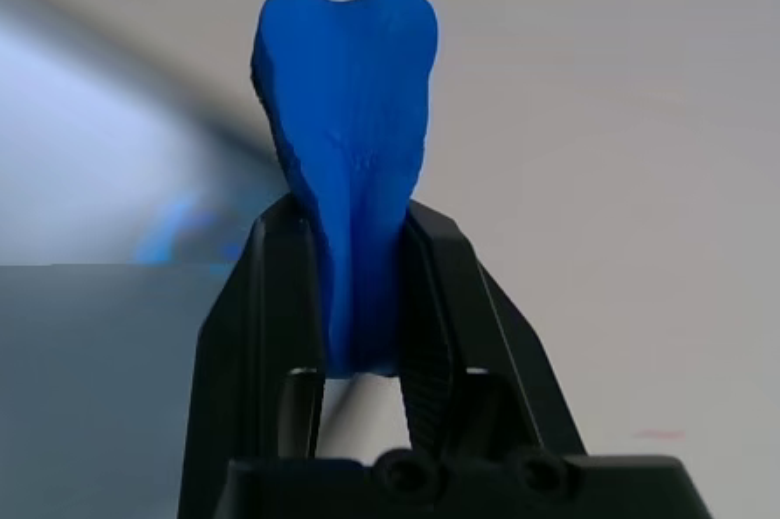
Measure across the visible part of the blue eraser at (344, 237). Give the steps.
Real size ≈ 6.6 cm
Edges: (344, 2), (344, 376)
Apparent size = 376 - 2 = 374 px
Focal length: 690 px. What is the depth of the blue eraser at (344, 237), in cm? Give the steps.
Depth = focal length * real size / apparent size = 690 * 6.6 / 374 = 12.2 cm
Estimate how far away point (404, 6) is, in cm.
12.4
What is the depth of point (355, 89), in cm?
12.1
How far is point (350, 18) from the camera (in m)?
0.124
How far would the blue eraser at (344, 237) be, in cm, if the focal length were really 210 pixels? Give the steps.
Depth = focal length * real size / apparent size = 210 * 6.6 / 374 = 3.7 cm
